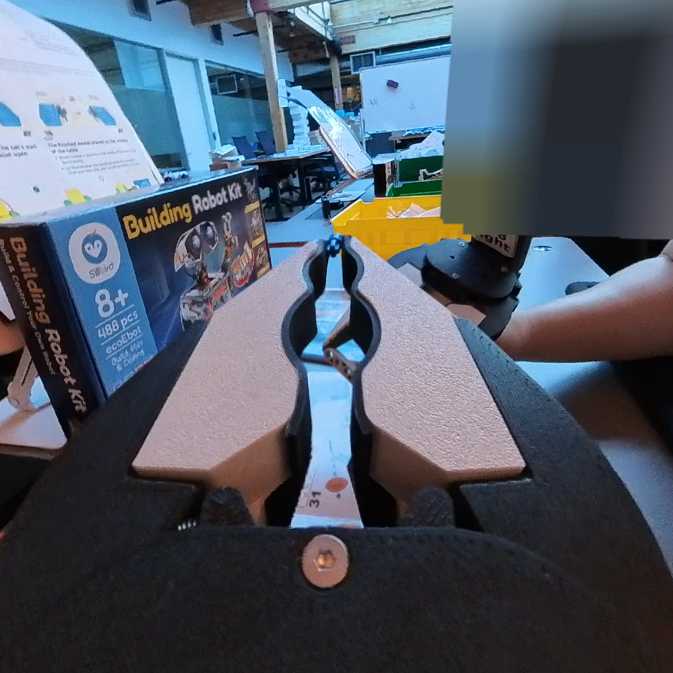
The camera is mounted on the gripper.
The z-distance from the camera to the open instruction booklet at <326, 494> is 32.4 cm.
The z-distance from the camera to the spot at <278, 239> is 108.9 cm.
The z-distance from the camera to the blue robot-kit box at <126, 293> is 32.8 cm.
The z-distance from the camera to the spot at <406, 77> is 353.0 cm.
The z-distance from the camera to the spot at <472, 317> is 28.4 cm.
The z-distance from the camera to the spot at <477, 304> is 29.1 cm.
